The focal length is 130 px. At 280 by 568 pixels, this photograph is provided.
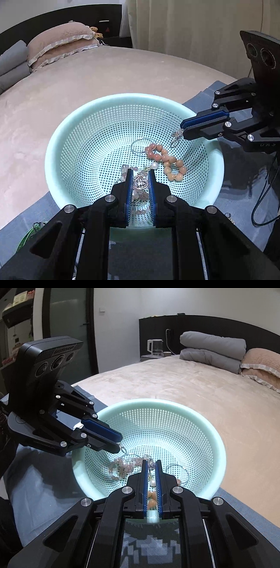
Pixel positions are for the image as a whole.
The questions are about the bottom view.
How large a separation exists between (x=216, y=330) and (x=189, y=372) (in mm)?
1000

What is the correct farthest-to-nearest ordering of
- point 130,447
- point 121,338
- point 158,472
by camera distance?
point 121,338, point 130,447, point 158,472

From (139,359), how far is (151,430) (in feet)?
7.165

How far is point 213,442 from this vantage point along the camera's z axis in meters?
0.168

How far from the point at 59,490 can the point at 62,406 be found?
0.151 m

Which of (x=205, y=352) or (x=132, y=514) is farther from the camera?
(x=205, y=352)

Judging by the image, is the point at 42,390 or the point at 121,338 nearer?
the point at 42,390

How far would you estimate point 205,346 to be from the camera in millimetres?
895

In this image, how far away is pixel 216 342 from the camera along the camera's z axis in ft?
2.644

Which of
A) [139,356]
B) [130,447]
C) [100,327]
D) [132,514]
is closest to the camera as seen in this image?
[132,514]

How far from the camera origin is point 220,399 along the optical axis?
41.3 centimetres

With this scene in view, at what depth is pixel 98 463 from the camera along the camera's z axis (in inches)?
7.61

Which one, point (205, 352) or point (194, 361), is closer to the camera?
point (205, 352)

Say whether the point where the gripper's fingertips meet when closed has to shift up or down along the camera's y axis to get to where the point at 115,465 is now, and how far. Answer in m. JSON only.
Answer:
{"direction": "down", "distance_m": 0.024}

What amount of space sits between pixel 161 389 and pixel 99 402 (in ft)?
0.761

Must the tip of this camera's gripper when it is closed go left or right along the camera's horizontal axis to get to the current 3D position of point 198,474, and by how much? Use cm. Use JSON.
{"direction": "right", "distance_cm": 8.0}

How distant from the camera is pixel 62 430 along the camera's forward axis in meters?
0.126

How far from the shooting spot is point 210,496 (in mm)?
105

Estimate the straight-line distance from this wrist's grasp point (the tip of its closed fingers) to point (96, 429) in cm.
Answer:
8.4

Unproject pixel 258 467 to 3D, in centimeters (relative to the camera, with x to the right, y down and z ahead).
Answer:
(24.4, 8.1, 18.1)

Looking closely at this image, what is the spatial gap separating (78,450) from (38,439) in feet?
0.197

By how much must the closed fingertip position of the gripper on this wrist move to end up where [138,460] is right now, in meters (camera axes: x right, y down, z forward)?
(-0.014, 0.017, 0.094)

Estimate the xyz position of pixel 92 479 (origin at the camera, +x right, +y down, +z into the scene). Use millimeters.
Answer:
(-58, 62, 143)

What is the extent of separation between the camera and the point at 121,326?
61.08 inches

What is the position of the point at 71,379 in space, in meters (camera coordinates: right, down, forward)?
(-0.915, -0.640, 1.481)

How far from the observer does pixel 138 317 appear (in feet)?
5.283

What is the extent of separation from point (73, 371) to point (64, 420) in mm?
1446
